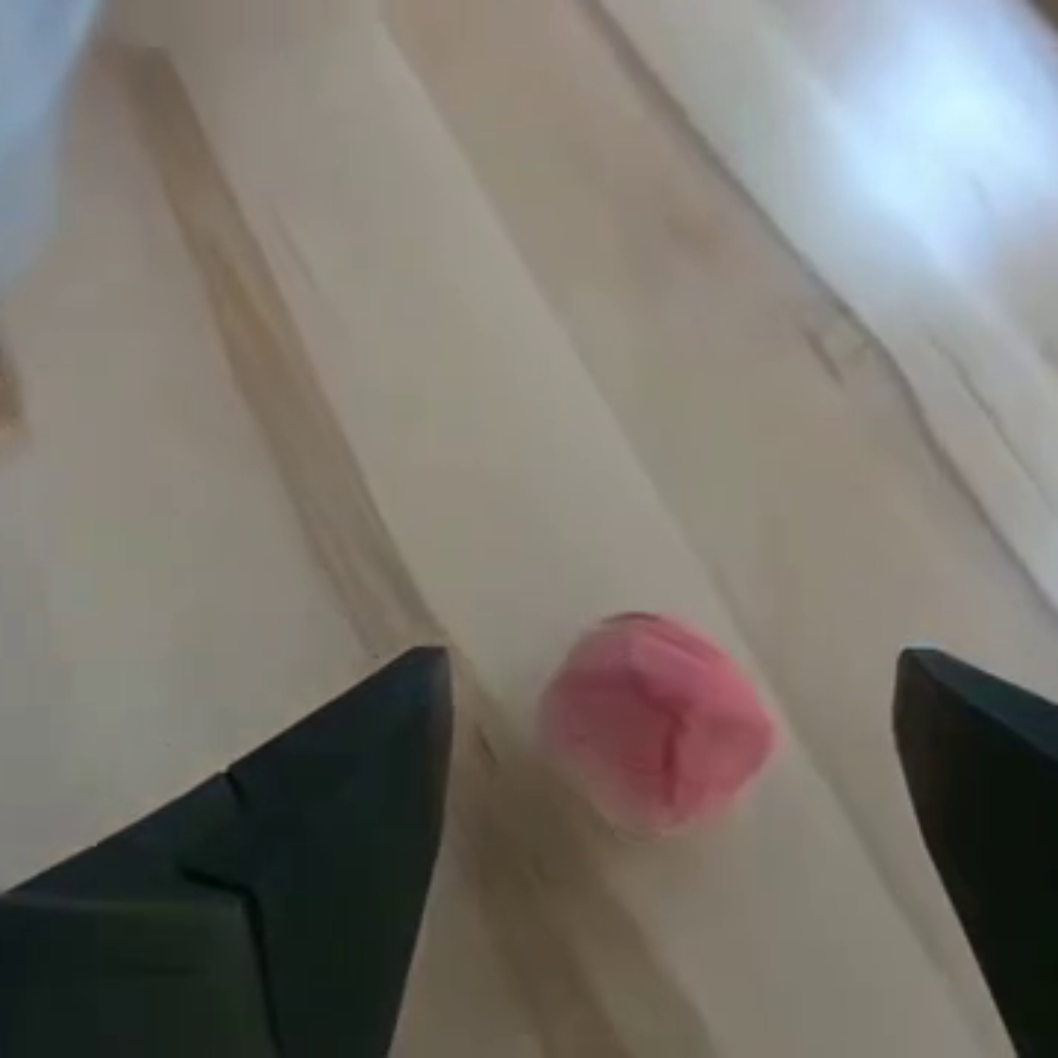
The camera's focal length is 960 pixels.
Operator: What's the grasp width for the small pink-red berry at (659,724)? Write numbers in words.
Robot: three centimetres
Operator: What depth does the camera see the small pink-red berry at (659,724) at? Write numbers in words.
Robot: twelve centimetres
